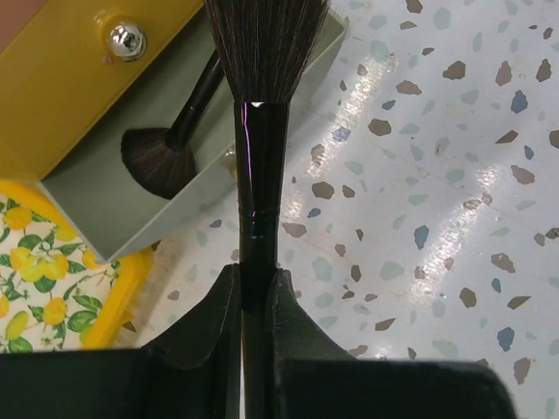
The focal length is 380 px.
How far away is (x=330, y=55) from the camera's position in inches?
9.60

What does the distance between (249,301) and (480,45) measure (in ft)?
1.004

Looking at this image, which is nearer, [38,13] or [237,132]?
[237,132]

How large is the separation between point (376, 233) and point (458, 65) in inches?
6.17

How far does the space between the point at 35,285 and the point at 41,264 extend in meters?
0.018

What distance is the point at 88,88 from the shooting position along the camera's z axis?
8.47 inches

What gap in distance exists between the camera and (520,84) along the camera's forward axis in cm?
30.7

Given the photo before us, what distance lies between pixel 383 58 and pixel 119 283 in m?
0.280

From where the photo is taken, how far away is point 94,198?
0.270m

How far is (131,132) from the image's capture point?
1.009 feet

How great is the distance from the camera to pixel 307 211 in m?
0.321

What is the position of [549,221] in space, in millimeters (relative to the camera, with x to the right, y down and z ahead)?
(216, 10, 297)

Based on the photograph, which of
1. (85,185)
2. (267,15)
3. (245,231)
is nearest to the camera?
(267,15)

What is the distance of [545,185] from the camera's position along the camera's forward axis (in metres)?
0.300

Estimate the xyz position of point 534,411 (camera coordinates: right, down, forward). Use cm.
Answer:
(19.9, 15.8, 28.9)

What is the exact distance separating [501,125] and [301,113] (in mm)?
165

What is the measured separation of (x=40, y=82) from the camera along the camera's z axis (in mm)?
190

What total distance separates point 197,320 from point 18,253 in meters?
0.306

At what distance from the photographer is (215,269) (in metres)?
0.326

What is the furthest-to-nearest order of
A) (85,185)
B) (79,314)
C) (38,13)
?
(79,314) → (85,185) → (38,13)

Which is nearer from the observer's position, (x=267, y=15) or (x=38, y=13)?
(x=267, y=15)

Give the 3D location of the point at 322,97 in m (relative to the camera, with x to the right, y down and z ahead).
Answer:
(0.037, -0.096, 0.326)
